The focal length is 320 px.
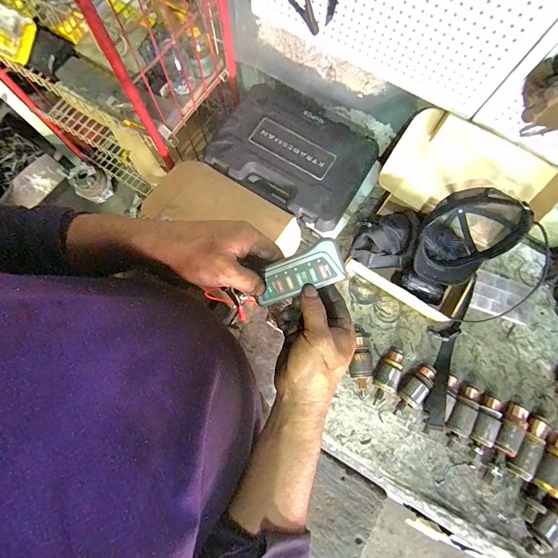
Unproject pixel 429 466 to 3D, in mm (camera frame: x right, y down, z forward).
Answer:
(344, 427, 736)

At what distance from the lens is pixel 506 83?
1.791 ft

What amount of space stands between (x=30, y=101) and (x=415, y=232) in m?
1.268

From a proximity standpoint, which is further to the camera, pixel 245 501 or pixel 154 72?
pixel 154 72

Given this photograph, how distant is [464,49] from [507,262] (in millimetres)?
535

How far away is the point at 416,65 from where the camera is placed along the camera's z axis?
59.8 centimetres

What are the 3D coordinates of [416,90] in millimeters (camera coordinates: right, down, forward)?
(277, -379, 649)

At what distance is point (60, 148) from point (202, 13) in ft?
3.127

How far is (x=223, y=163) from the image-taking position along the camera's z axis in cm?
78.1

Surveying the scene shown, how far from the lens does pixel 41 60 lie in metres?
0.821

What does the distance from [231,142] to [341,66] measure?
29.9 centimetres

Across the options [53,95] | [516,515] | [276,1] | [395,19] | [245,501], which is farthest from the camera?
[53,95]

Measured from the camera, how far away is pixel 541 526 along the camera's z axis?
27.02 inches

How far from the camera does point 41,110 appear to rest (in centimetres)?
108.8

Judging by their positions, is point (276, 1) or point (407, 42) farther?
point (276, 1)

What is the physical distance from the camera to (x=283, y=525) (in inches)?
11.28

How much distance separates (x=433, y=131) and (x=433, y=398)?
1.913 ft

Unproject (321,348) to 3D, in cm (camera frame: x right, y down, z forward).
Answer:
(4.1, 6.7, 31.2)

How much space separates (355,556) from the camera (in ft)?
2.480

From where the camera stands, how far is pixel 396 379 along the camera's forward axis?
0.726 m

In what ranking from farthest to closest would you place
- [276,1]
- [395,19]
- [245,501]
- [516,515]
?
[516,515] > [276,1] > [395,19] > [245,501]

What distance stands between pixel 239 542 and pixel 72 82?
1.079 metres

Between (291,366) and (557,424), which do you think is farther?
(557,424)
